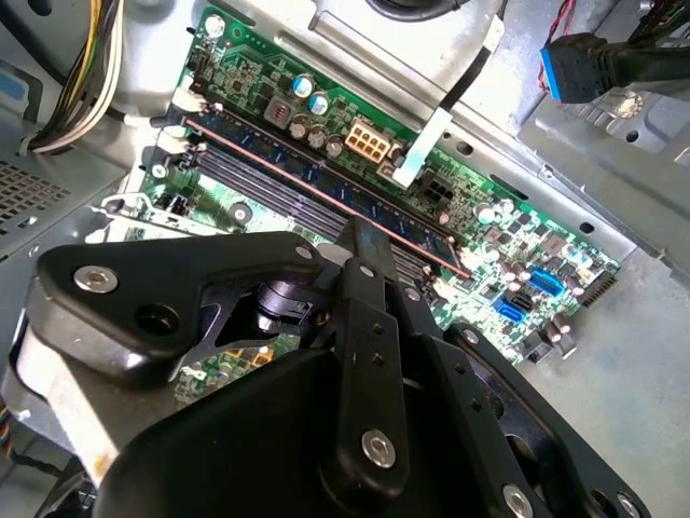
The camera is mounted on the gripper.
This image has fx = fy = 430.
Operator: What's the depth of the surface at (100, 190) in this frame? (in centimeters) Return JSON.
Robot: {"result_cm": 19.5}
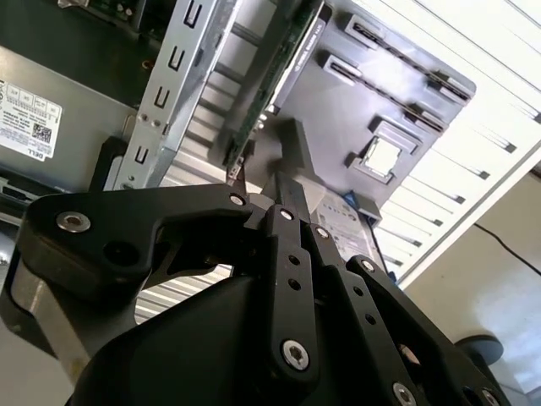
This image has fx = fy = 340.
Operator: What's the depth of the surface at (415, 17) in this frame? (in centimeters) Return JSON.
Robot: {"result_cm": 30.7}
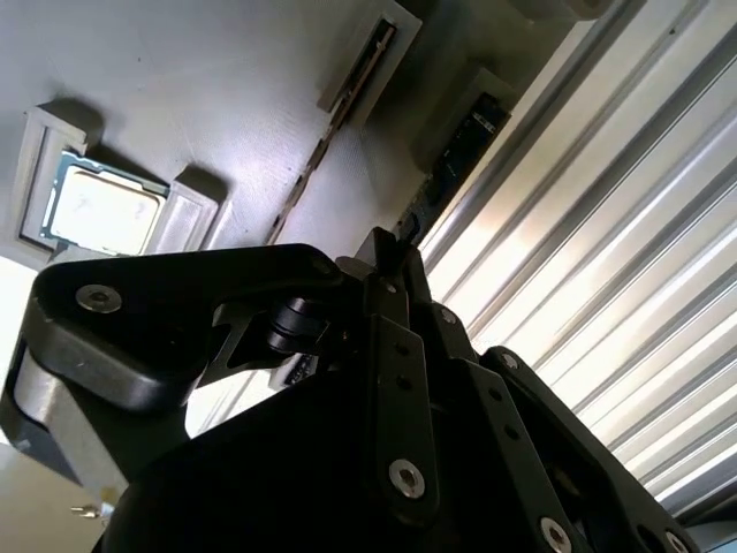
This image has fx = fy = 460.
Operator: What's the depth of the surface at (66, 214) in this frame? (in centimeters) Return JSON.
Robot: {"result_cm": 16.1}
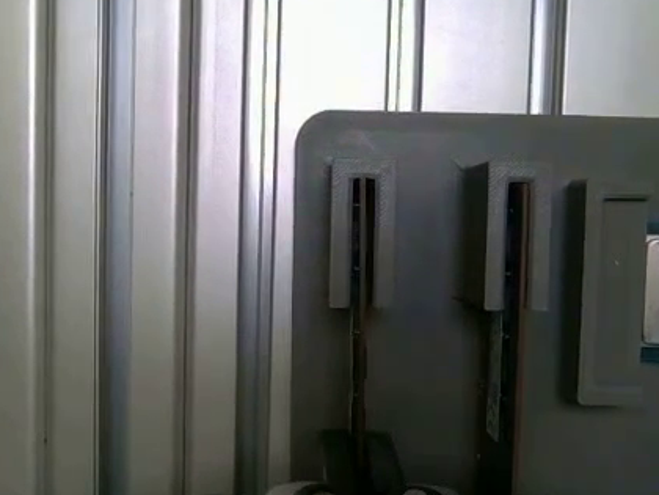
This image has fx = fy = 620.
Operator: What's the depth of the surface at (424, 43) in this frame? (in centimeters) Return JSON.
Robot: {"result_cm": 16.8}
